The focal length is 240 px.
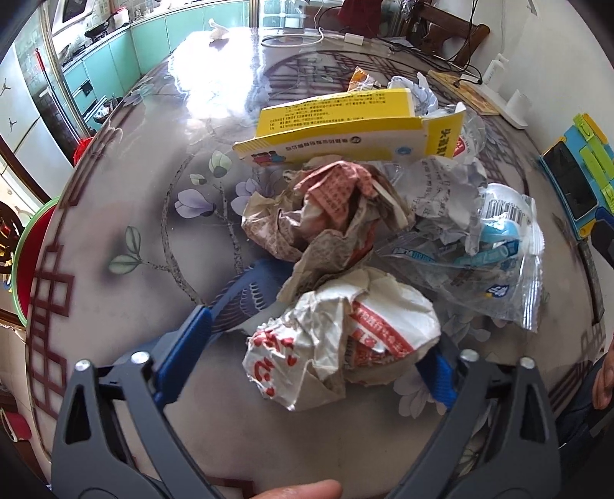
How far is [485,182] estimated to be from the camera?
0.092 metres

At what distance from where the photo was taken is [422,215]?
0.119 meters

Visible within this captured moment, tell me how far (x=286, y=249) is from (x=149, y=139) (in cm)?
20.5

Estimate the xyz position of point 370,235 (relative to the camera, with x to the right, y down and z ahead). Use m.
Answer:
(0.031, -0.003, 0.112)

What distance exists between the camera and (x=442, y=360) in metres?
0.066

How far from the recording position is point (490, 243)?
0.118m

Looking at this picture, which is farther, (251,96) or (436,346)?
(251,96)

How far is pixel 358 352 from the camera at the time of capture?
0.241ft

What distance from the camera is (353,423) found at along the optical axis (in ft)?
0.347

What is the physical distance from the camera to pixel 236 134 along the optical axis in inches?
7.85

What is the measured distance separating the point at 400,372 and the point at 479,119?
23.3 cm

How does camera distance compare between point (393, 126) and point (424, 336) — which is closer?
point (424, 336)

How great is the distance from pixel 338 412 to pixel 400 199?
0.125 meters

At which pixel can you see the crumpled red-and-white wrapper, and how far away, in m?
(337, 338), 0.072 m

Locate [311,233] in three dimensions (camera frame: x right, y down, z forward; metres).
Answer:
(0.002, -0.003, 0.105)

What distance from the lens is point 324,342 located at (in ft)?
0.242

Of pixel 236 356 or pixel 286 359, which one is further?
pixel 236 356

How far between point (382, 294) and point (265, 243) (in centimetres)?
6.8
